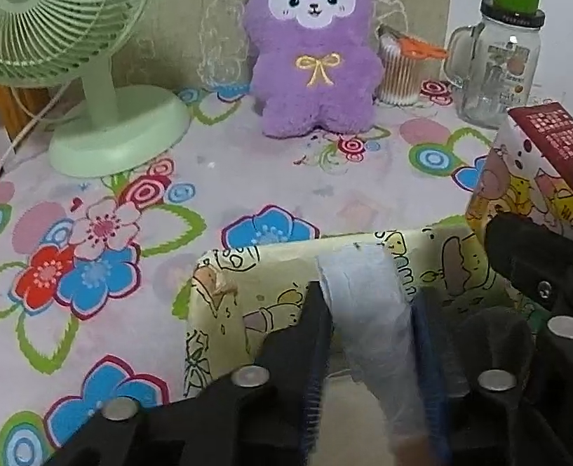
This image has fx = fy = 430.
> What's the depth of pixel (68, 180) in this frame?
Its depth is about 40.7 centimeters.
> please estimate depth for pixel (198, 236)
34.4 centimeters from the camera.
> Find the depth of pixel (426, 55).
Its depth is about 41.0 centimeters.
